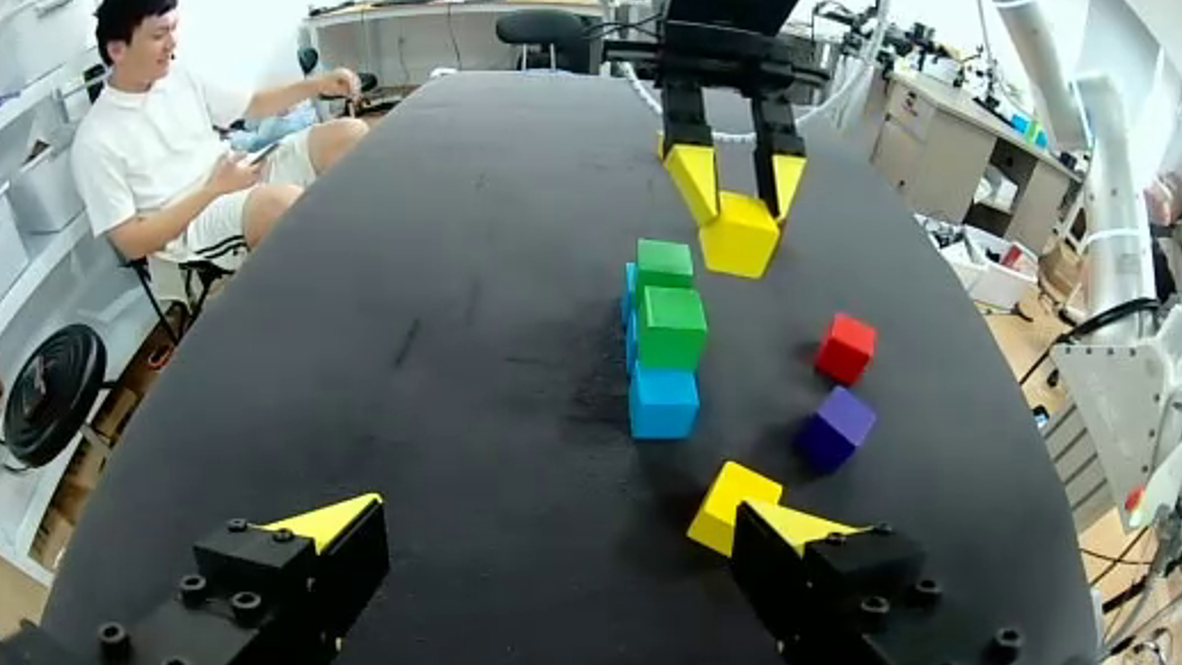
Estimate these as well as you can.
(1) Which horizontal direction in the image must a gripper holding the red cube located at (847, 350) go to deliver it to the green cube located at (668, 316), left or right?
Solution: Left
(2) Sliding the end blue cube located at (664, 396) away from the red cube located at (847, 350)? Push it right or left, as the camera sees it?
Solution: Left
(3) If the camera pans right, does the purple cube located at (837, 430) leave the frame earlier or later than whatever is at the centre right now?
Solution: Later
